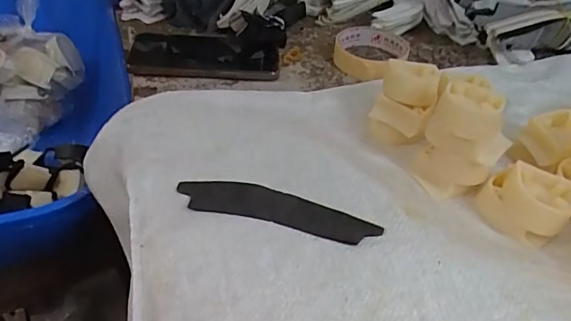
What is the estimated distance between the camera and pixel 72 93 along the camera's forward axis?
78.7 centimetres

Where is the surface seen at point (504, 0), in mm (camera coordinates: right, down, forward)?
(258, -188, 554)

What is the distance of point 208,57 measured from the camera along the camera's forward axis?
639 millimetres

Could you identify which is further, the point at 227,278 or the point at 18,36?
the point at 18,36

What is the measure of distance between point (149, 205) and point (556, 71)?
0.486m

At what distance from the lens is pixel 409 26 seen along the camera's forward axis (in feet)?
2.081

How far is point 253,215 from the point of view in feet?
1.151

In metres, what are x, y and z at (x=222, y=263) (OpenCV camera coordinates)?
(-0.044, 0.071, 0.326)

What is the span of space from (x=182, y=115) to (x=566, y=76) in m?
0.439

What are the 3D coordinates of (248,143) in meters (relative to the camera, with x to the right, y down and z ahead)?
(-0.033, -0.015, 0.415)

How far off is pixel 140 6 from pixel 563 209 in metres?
0.509

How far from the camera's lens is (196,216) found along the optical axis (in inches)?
13.91

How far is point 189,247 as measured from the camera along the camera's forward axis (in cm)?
33.5

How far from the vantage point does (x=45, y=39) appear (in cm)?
74.7

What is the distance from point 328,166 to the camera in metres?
0.397

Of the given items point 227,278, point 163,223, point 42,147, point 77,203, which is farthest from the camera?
point 42,147

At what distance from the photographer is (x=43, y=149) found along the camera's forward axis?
0.755 meters

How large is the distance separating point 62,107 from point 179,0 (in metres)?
0.354

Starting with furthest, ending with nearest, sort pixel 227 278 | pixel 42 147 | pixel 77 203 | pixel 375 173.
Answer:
pixel 42 147
pixel 77 203
pixel 375 173
pixel 227 278

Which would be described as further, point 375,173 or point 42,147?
point 42,147

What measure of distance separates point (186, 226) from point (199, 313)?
73 millimetres

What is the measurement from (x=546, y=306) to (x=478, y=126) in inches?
5.26

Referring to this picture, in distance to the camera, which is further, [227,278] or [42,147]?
[42,147]
